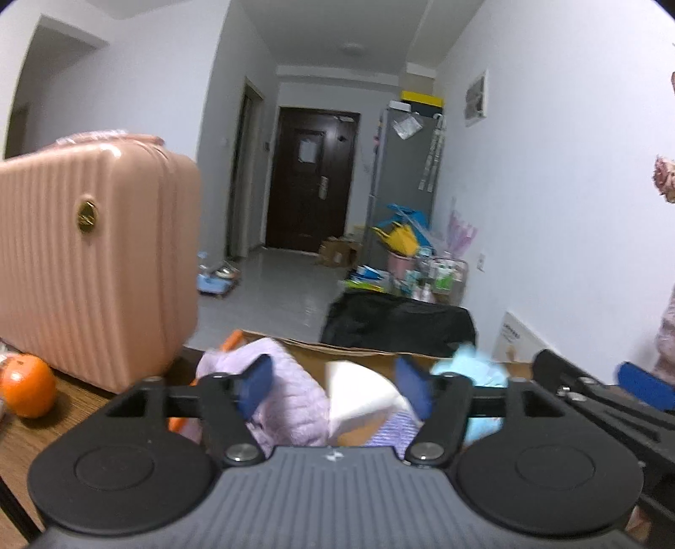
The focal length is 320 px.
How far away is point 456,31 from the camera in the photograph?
1.91m

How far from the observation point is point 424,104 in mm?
2475

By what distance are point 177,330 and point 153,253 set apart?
9.2 cm

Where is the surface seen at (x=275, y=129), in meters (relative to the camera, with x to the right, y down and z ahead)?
(-0.873, -2.210, 4.124)

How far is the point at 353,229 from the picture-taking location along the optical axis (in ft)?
14.80

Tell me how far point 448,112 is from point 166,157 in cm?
271.0

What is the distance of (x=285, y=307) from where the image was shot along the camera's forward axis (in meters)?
2.56

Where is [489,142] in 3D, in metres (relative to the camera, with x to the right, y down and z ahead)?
(0.871, -0.793, 1.509)

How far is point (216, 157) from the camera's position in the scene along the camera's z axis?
100.61 inches

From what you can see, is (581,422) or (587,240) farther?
(587,240)

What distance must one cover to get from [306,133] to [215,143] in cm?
200.2

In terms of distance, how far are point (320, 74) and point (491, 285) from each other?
146.52 inches

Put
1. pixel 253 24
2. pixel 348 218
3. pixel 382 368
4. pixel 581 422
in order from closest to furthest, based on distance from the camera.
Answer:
pixel 581 422 → pixel 382 368 → pixel 253 24 → pixel 348 218

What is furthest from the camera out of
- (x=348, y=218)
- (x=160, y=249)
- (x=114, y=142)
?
(x=348, y=218)

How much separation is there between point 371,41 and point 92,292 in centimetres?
363.8

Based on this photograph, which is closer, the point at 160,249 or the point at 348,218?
the point at 160,249

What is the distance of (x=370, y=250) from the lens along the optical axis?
2.85m

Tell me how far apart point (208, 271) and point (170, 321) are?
2.59m

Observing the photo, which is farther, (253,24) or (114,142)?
(253,24)

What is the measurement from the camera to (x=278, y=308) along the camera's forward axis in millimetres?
2516

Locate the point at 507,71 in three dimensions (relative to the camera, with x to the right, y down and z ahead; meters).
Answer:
(0.912, -1.122, 1.208)

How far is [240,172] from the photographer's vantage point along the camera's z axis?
11.218ft

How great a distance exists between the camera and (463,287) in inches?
69.07
